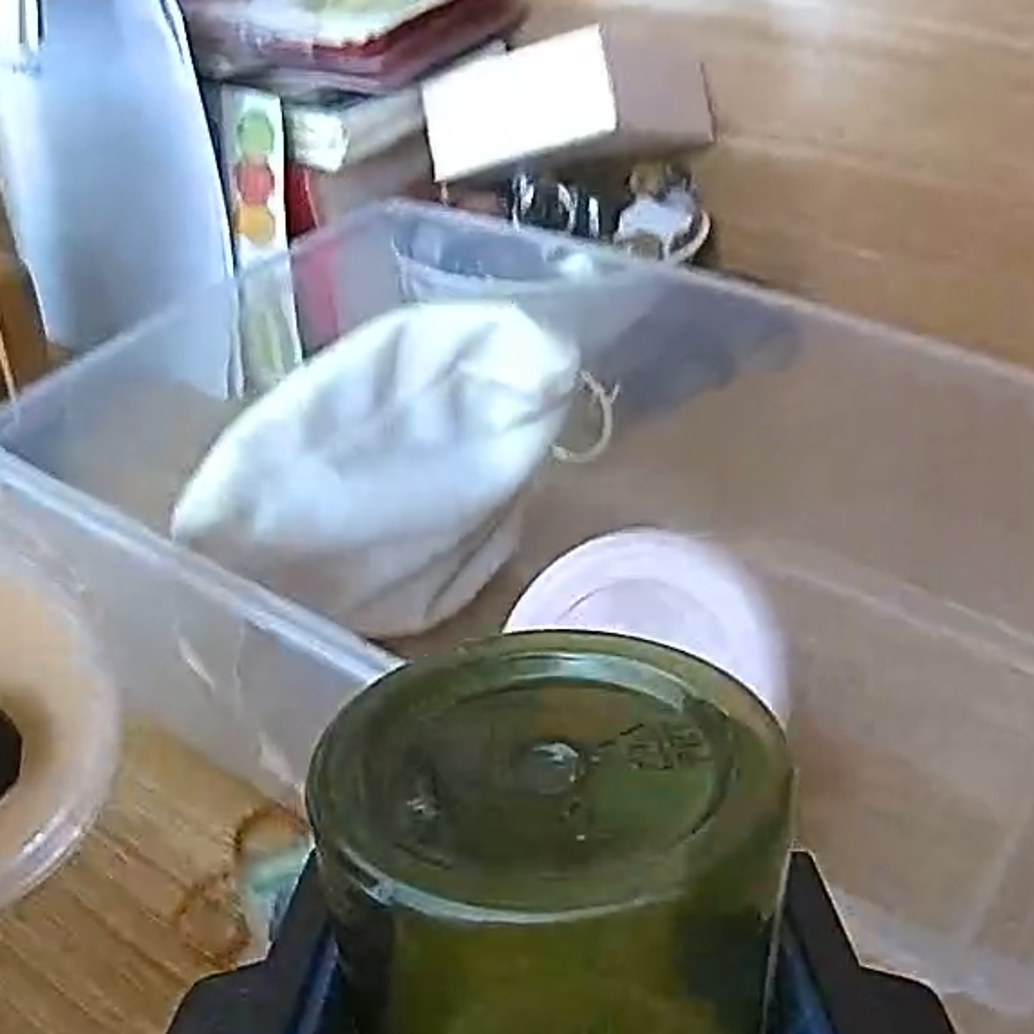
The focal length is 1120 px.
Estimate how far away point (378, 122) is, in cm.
34.4
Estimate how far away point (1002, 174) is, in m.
0.333
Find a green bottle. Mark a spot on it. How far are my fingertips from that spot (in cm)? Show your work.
Where the fingertips would meet: pixel (561, 919), depth ≈ 12.9 cm
Green bottle: pixel (554, 825), depth ≈ 9.7 cm
Forward = object depth - fingertip depth = 9.7 - 12.9 = -3.2 cm
Right of the fingertips ≈ -0.1 cm
Down from the fingertips ≈ -1.8 cm
Distance = √(forward² + right² + down²) = √((-3.2)² + (-0.1)² + (-1.8)²) = 3.7 cm
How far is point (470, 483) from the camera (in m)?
0.247
